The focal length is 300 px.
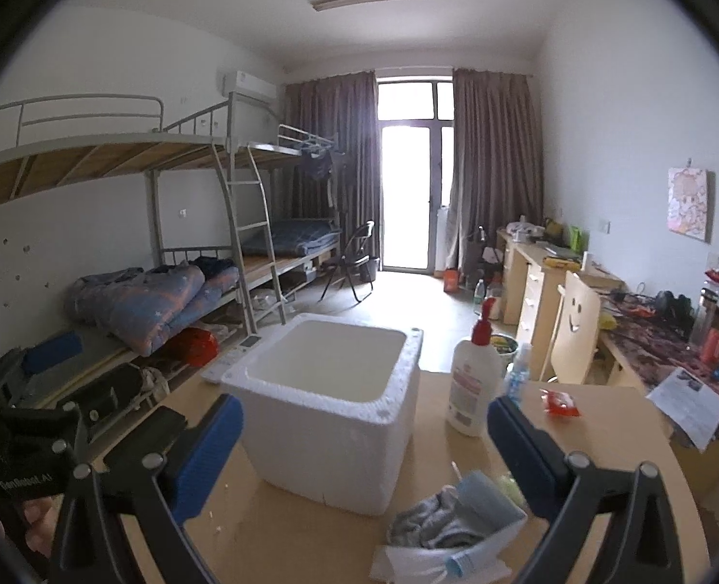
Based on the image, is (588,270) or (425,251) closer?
(588,270)

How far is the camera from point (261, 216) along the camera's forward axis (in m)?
3.626

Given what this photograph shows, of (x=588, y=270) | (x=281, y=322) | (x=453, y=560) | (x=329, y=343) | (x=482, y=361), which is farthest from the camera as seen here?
(x=281, y=322)

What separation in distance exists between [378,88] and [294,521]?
13.222ft

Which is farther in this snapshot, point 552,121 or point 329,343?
point 552,121

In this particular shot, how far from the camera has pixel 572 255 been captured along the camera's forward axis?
5.647 ft

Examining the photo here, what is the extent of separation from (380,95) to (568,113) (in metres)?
2.323

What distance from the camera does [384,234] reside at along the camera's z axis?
3739 mm

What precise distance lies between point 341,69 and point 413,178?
5.958 ft

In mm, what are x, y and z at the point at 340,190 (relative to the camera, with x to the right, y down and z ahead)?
(-233, -1265, 3541)

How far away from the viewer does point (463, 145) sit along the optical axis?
9.786ft

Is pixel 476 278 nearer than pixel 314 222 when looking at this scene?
Yes

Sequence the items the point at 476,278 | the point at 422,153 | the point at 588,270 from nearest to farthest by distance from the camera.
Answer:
1. the point at 588,270
2. the point at 476,278
3. the point at 422,153

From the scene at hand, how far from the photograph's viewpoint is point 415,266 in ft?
12.397

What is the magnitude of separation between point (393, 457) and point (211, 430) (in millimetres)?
200

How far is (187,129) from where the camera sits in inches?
82.85

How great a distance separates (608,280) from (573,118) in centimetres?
154.2

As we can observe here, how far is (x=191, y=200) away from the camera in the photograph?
2469mm

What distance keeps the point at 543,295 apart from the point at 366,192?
2.614 metres

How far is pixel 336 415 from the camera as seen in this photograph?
0.215 m

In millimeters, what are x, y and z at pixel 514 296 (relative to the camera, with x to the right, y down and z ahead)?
(1295, 19, 2247)

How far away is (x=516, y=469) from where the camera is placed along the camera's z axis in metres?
0.073

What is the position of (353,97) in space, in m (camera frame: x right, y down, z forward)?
(-0.081, -2.479, 3.175)
